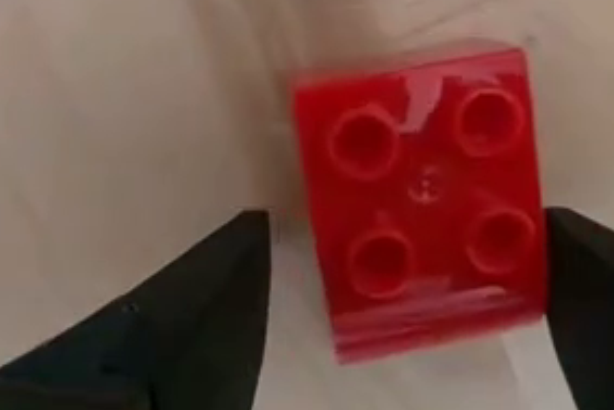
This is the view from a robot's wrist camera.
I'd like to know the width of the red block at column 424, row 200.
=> ~32 millimetres.
